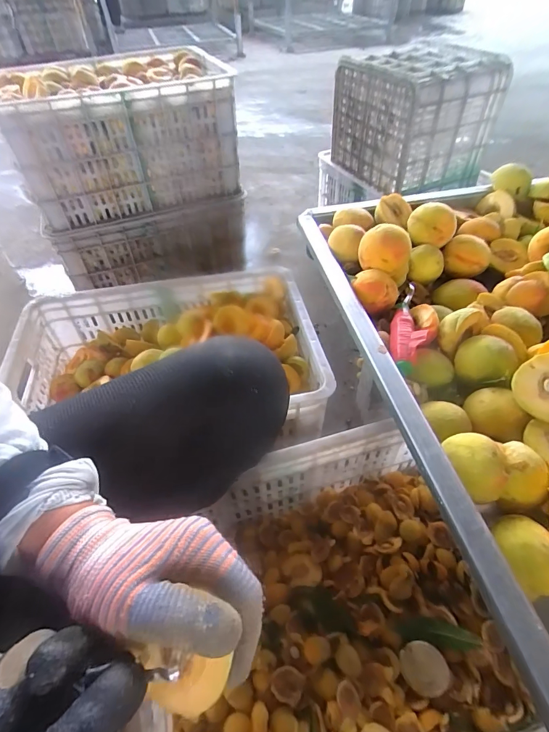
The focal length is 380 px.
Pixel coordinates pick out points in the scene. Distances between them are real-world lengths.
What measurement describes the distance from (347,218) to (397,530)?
1.531 ft

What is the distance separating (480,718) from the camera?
43.8 centimetres

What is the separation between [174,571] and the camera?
20.8 centimetres

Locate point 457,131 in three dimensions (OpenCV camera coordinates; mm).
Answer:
(494, -632, 1034)

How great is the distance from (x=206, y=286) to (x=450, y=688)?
2.416ft

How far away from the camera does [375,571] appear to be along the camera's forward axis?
0.548 meters

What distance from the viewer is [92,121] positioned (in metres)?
0.821

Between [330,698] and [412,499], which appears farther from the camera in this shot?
[412,499]

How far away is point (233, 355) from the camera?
0.359m

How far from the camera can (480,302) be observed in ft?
1.525

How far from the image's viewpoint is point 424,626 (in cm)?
47.8

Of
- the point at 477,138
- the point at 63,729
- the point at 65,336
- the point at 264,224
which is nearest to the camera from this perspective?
the point at 63,729

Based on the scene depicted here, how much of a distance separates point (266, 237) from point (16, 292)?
3.049ft

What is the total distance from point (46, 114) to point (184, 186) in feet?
1.059

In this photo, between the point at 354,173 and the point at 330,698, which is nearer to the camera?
the point at 330,698

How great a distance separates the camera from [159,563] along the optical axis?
207 mm

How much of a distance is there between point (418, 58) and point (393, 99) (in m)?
0.270

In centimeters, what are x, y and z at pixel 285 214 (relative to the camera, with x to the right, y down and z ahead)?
(4.8, -63.1, 159.6)

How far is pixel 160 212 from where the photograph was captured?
1.005 m

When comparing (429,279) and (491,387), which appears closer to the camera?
(491,387)

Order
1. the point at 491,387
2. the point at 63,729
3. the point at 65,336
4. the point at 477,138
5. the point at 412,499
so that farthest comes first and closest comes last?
the point at 477,138 > the point at 65,336 > the point at 412,499 > the point at 491,387 > the point at 63,729

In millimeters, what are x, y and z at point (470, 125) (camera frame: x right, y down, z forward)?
(531, -650, 1035)

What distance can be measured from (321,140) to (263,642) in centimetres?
238.2
